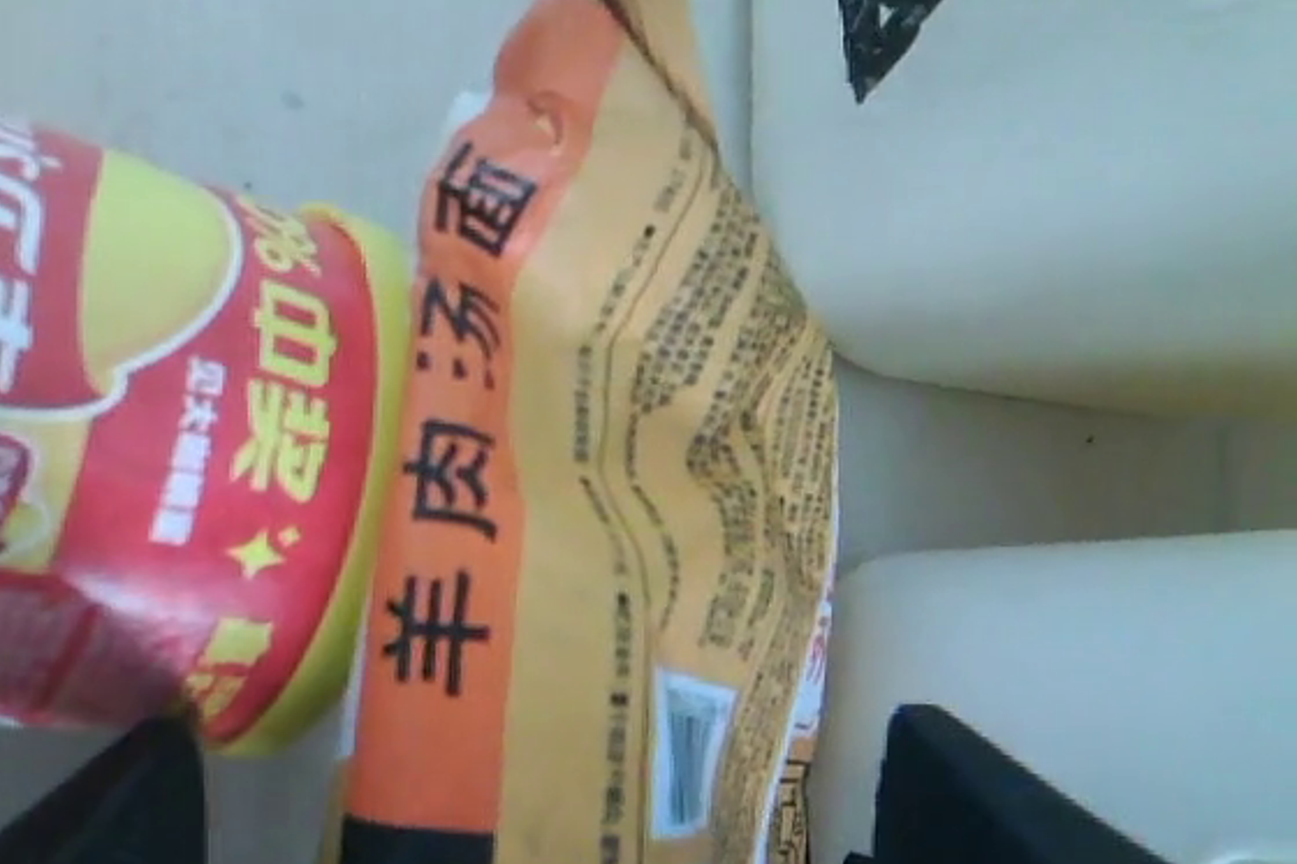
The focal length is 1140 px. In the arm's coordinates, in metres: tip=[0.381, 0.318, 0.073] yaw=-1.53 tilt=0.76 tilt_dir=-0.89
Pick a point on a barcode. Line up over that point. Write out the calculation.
Barcode: at (677, 800)
Where the gripper would land: (549, 788)
Offset right in the picture ≈ 0.012 m
Offset up in the picture ≈ -0.001 m
Picture right, in the arm's axes = (cos(yaw), sin(yaw)) = (cos(-1.53), sin(-1.53)) = (0.041, -0.999)
Picture up, in the arm's axes = (-sin(yaw), cos(yaw)) = (0.999, 0.041)
Move = offset right × picture right + offset up × picture up = 0.012 × (0.041, -0.999) + (-0.001) × (0.999, 0.041) = (-0.001, -0.012) m
Goal = tip + move = (0.381, 0.318) + (-0.001, -0.012) = (0.380, 0.306) m
Length of the move = √((-0.001)² + (-0.012)²) = 0.012 m
Already lined up (within 0.02 m)? 0.012 < 0.02, so yes
